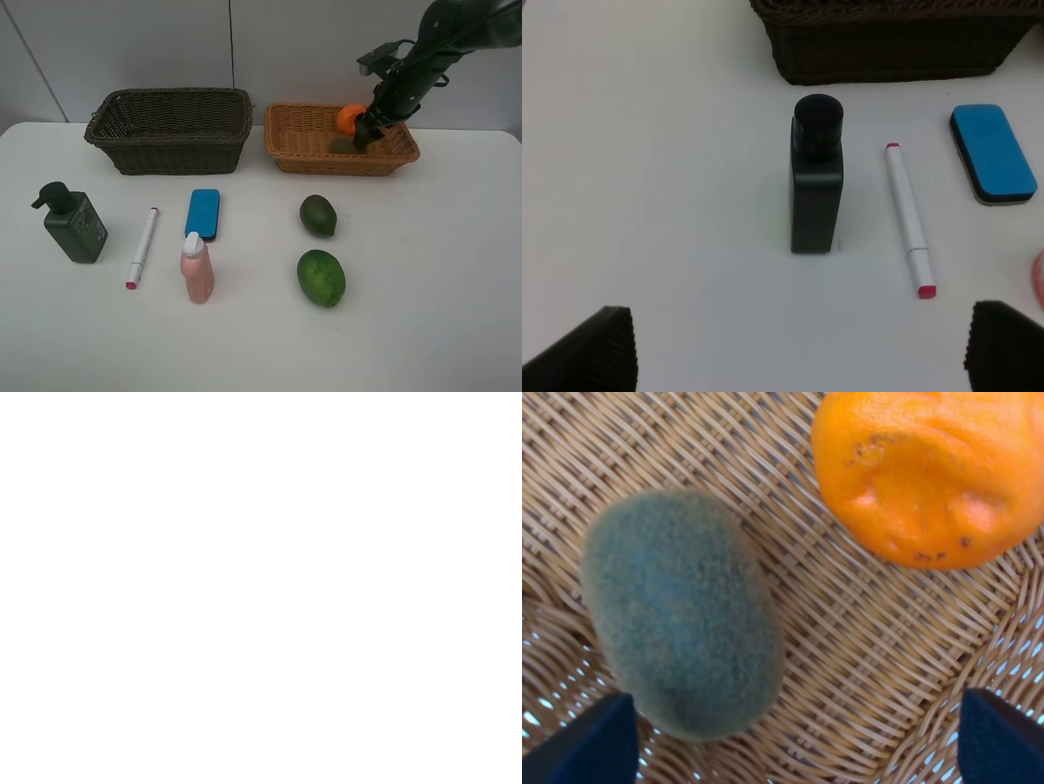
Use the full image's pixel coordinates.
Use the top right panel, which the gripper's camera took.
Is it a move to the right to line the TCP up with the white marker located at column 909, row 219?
Yep.
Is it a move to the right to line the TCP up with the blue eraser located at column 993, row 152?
Yep.
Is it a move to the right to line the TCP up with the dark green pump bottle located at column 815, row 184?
Yep.
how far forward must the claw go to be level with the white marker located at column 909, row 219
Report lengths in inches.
10.9 inches.
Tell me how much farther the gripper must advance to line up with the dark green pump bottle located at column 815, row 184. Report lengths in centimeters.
20.7 centimeters.
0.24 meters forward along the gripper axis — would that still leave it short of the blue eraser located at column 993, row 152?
Yep.
